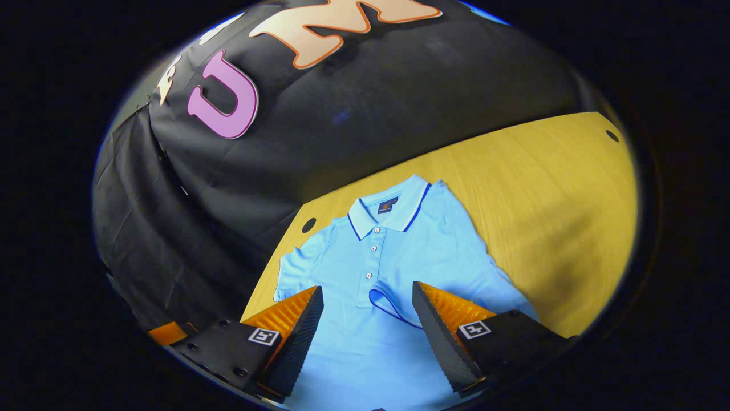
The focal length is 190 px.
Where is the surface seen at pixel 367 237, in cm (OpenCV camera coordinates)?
(0.3, 5.1, 30.4)

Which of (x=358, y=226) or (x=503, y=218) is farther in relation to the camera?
(x=358, y=226)

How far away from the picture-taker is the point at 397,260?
0.232m

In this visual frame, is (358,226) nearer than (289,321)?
No

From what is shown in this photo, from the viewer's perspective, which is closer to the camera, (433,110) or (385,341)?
(385,341)

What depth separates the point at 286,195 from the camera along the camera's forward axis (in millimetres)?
555

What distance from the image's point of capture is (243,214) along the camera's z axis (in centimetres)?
57.2

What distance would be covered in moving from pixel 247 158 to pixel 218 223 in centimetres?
35.7

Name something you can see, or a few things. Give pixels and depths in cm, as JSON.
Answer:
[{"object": "sleeve", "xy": [393, 305], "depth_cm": 17.3}, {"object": "shirt", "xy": [399, 257], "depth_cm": 23.4}]

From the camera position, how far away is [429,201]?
0.872 feet

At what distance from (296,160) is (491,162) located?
44.5 centimetres

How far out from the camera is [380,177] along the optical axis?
16.90 inches

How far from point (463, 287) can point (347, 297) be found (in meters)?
0.155

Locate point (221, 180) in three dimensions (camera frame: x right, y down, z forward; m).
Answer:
(-0.477, -0.111, 0.456)

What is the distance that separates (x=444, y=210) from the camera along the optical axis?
0.231 m

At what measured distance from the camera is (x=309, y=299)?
0.116 m

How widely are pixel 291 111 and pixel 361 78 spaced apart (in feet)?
0.584

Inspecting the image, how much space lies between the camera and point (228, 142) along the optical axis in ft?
1.271
